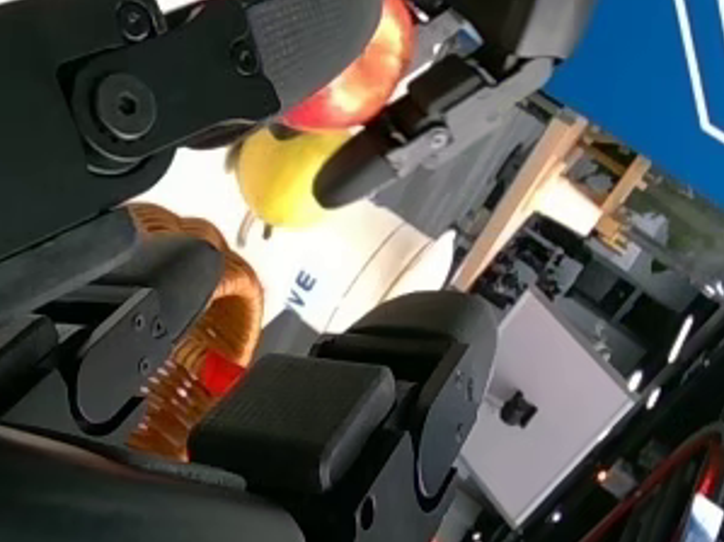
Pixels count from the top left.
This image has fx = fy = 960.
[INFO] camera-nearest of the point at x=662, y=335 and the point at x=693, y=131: the point at x=693, y=131
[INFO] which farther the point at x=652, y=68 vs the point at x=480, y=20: the point at x=652, y=68
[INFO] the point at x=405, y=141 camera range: 0.4 m
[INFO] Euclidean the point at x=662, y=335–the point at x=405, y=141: 7.3 m
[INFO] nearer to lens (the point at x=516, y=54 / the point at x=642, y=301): the point at x=516, y=54
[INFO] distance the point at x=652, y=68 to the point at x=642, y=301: 6.4 m
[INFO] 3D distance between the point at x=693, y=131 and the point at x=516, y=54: 1.0 m
